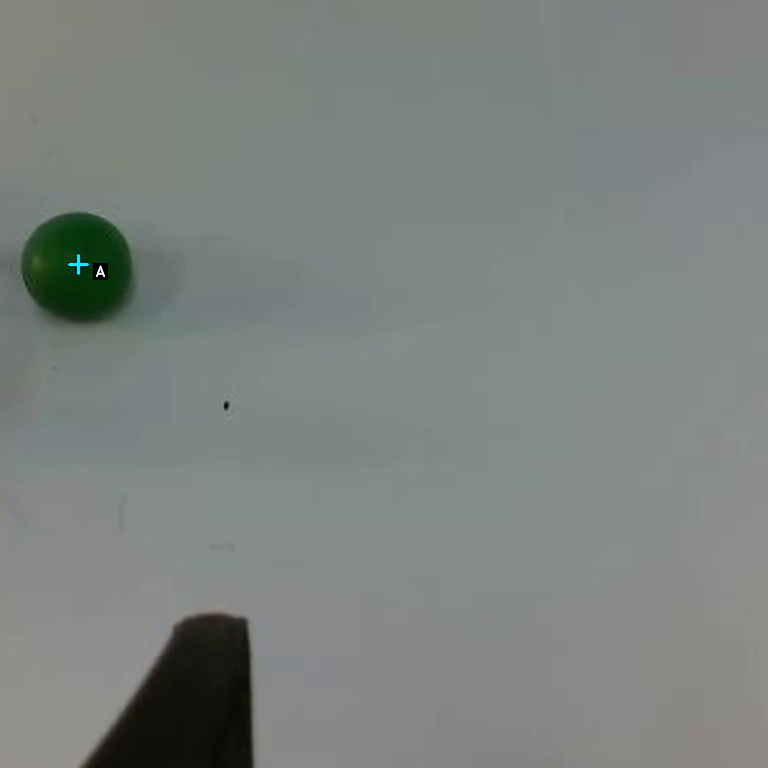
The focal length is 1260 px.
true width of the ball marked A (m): 0.04
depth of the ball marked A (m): 0.50
